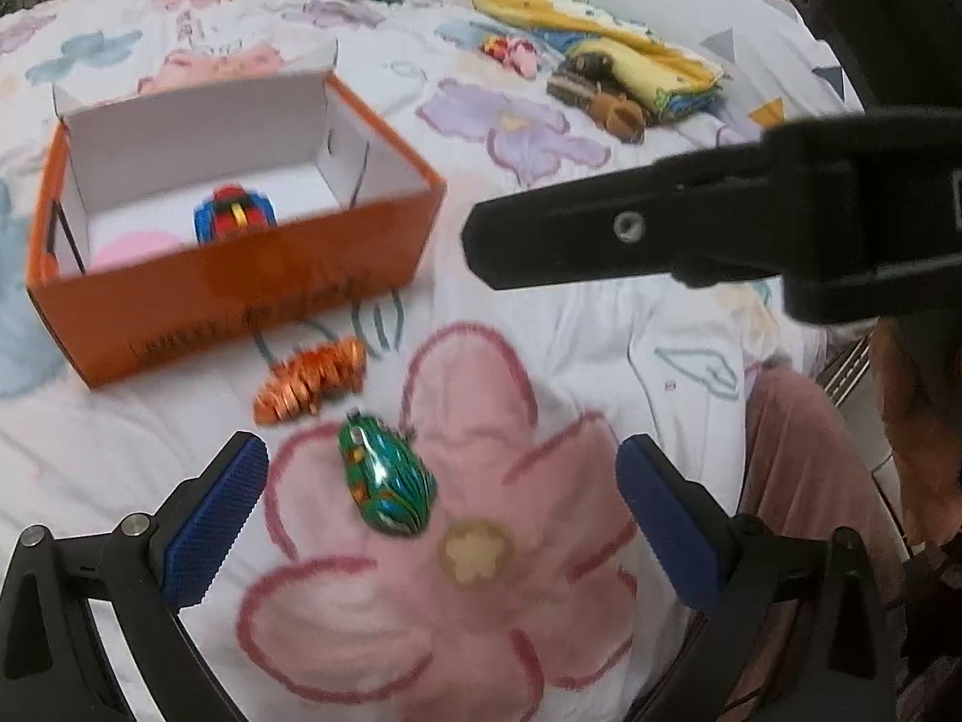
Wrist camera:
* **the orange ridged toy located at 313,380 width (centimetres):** 3.4
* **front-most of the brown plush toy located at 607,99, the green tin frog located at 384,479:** green tin frog
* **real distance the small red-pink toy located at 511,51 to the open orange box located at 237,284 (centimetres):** 70.5
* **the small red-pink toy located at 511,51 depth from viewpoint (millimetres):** 664
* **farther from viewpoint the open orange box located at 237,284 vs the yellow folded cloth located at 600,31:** yellow folded cloth
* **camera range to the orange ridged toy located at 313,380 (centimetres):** 20.8
